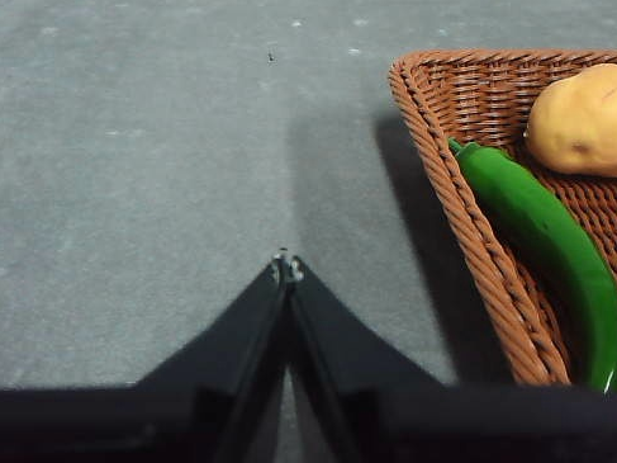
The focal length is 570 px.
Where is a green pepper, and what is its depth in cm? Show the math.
Location: (532, 218)
Edge pixels: (529, 267), (587, 234)
Size in pixels = √((587 - 529)² + (267 - 234)²) = 67 px
True size ≈ 3.0 cm
Distance from the camera = focal length · true size / size in pixels = 570 · 3.0 / 67 = 25.5 cm
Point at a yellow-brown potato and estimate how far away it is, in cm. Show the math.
Location: (611, 119)
Edge pixels: (604, 64), (604, 174)
Size in pixels = 174 - 64 = 110 px
True size ≈ 6.3 cm
Distance from the camera = focal length · true size / size in pixels = 570 · 6.3 / 110 = 32.6 cm
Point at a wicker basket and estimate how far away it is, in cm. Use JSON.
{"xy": [475, 94], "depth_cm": 36.9}
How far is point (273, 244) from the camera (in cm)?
30.7
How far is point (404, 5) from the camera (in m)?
0.612
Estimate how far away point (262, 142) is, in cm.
38.8
